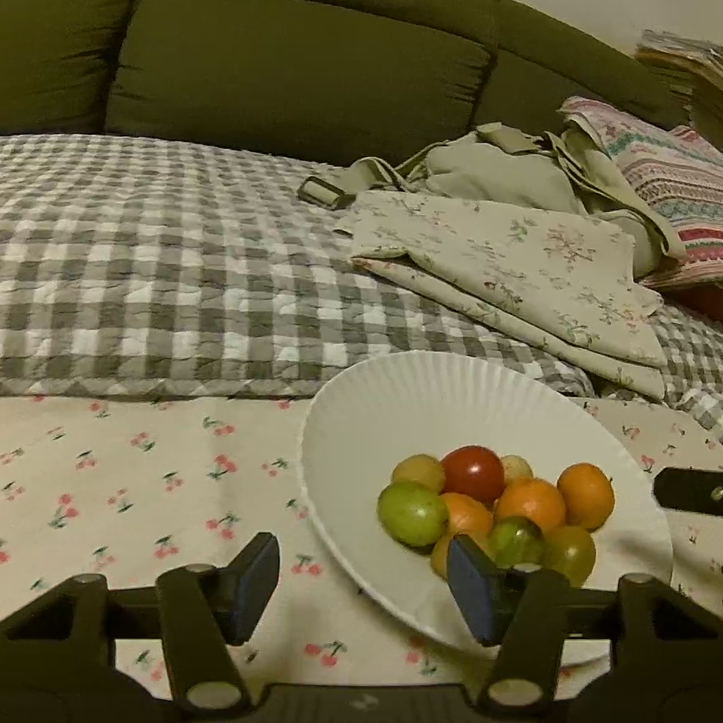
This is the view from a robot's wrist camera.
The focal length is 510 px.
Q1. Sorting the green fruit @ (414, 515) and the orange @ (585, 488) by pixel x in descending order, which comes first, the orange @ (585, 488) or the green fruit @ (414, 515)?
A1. the orange

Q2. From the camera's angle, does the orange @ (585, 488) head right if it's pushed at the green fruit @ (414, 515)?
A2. no

